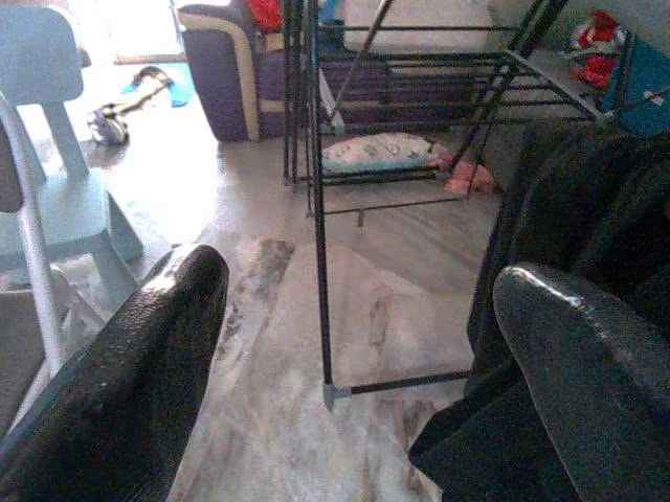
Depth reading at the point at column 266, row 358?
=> 90.8 cm
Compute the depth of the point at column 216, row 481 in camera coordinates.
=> 73.8 cm
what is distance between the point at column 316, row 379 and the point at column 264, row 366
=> 11.5 cm
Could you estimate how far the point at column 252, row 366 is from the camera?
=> 89.4 cm
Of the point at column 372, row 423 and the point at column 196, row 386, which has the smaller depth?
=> The point at column 196, row 386
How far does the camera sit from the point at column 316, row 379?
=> 87.7 cm
